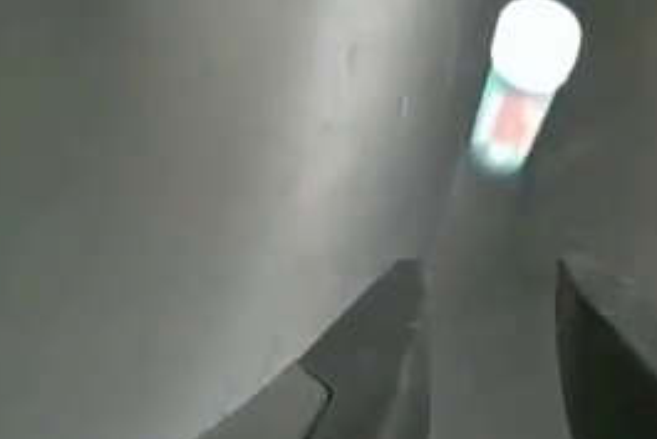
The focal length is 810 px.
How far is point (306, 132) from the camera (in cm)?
29.7
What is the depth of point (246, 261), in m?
0.267
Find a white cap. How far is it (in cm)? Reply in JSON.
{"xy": [531, 40], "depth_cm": 25.5}
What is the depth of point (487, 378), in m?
0.256
